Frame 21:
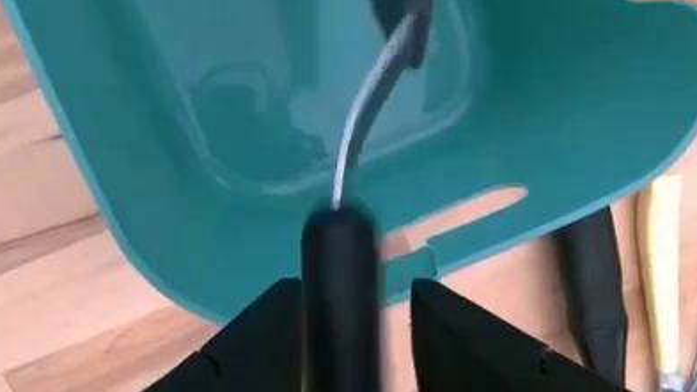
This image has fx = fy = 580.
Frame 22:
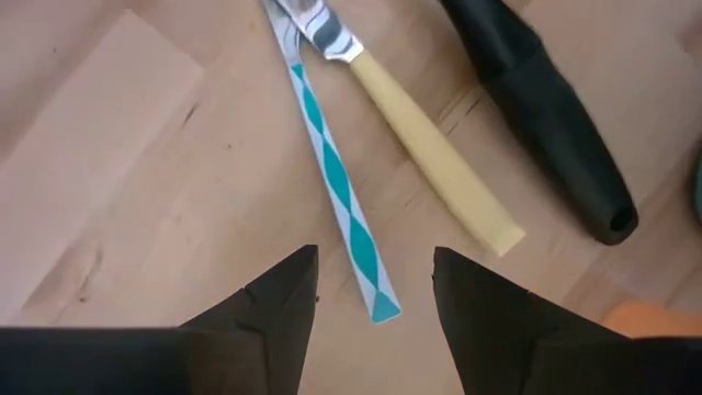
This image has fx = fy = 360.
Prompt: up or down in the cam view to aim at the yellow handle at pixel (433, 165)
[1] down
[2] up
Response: [2] up

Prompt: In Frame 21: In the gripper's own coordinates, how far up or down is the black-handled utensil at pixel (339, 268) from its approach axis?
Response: Up by 0.4 inches

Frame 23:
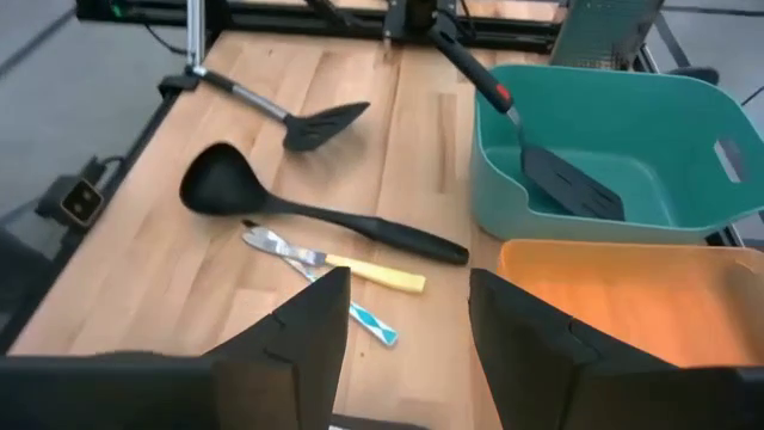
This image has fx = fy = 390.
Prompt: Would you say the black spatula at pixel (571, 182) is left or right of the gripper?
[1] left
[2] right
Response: [2] right

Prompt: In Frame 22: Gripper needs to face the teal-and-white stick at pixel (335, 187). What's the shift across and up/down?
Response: Left by 0.6 inches, up by 0.3 inches

